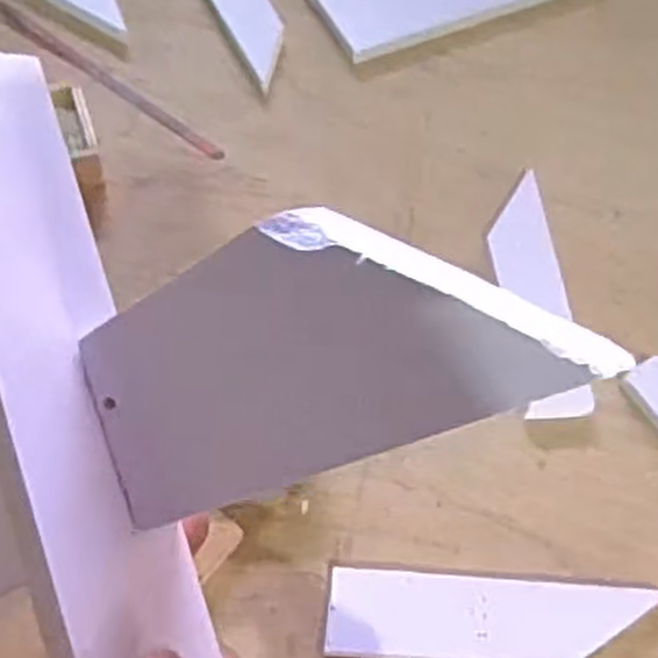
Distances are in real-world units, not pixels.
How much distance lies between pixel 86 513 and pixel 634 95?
866mm

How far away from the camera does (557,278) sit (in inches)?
32.16

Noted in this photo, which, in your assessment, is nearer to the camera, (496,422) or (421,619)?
(421,619)

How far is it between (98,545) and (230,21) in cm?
78.7

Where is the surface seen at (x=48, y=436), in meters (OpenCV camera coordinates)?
(-0.092, 0.035, 0.298)

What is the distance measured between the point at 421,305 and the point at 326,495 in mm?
518

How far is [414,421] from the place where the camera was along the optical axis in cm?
21.9

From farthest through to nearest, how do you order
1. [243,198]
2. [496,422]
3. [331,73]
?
[331,73], [243,198], [496,422]

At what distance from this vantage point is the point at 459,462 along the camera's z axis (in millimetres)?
727

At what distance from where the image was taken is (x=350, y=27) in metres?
0.963

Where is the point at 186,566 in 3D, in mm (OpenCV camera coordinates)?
(-49, 82, 311)

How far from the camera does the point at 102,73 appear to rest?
0.930 meters

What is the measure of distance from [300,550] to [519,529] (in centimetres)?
17.9

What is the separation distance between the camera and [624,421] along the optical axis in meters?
0.761

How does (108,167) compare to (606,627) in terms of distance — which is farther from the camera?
(108,167)

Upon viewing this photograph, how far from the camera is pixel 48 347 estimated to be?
0.307 m

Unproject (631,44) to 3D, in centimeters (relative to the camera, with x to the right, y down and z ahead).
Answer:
(34.6, -32.5, 102.0)

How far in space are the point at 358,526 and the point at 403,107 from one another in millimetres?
453

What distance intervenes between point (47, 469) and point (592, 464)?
556mm

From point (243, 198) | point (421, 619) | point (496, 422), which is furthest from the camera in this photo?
point (243, 198)

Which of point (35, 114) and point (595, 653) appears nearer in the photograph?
point (35, 114)

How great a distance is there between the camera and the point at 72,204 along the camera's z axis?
33.2 cm

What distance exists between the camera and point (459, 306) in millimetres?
205
